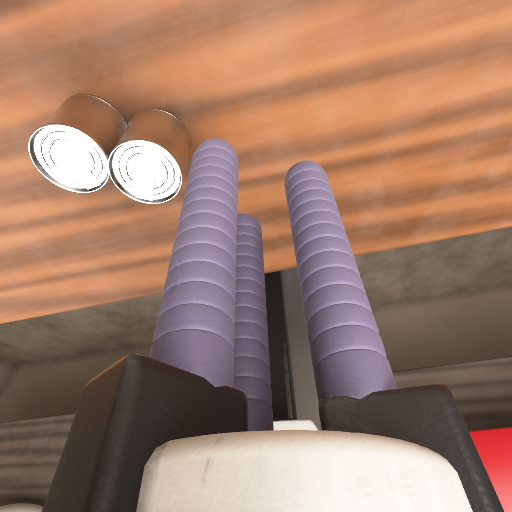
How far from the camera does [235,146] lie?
1.000 feet

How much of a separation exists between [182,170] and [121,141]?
4.9 centimetres

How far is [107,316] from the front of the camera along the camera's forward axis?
188.6 centimetres

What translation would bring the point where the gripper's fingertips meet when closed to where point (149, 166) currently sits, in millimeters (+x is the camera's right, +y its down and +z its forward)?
(-83, -40, 118)

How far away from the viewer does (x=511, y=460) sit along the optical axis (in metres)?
0.734

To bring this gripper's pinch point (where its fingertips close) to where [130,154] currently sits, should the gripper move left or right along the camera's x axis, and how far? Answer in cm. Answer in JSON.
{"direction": "left", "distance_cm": 9.5}

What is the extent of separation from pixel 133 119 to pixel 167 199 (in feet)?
0.239

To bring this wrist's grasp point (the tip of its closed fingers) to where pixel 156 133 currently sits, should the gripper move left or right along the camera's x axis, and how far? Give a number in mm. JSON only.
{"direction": "left", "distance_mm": 76}

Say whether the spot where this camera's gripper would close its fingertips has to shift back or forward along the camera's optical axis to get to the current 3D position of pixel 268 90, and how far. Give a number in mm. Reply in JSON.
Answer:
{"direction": "forward", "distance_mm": 133}

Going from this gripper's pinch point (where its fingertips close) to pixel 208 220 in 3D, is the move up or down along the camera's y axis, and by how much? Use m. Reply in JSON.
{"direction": "down", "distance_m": 0.022}

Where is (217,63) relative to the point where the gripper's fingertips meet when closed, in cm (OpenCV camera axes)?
(-3.0, -12.0, 11.7)

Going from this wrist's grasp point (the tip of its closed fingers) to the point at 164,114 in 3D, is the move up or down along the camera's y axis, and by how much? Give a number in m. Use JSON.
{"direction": "up", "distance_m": 0.089}

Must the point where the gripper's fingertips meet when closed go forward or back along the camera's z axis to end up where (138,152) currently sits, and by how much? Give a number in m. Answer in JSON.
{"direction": "forward", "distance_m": 0.109}

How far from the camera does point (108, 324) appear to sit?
6.385ft

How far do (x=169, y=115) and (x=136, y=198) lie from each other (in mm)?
77

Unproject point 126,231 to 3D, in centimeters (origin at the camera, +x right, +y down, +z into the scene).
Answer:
(-15.0, -2.8, 37.7)

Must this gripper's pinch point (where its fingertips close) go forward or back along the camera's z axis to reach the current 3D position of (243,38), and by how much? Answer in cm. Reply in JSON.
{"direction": "forward", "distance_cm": 10.6}

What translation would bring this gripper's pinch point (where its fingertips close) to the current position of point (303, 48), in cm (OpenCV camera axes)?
(3.7, -12.8, 11.1)

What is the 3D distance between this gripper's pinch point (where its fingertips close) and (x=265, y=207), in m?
0.220

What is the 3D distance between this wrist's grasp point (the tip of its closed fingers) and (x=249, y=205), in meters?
0.218
